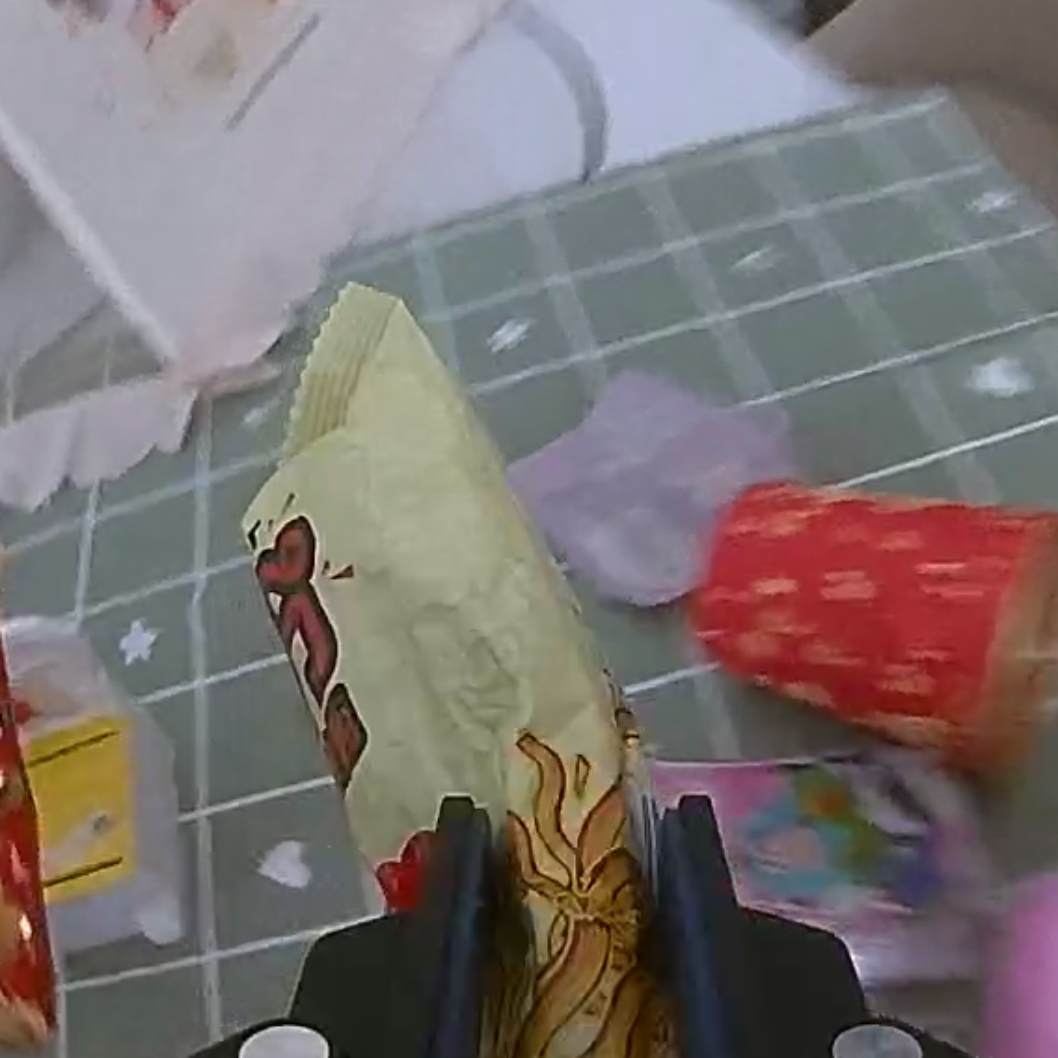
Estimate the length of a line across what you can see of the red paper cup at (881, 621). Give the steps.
Physical size ≈ 5.4 cm
Endpoints: (845, 719), (926, 501)
Size in the image = sqrt((926 - 845)^2 + (719 - 501)^2) = 233 px
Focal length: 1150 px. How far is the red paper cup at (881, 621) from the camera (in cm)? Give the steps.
Distance = focal length * physical size / size in the image = 1150 * 5.4 / 233 = 26.7 cm
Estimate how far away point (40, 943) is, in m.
0.17
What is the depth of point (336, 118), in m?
0.55
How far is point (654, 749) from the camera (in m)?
0.30
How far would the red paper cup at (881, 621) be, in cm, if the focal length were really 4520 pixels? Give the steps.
Distance = focal length * physical size / size in the image = 4520 * 5.4 / 233 = 104.8 cm
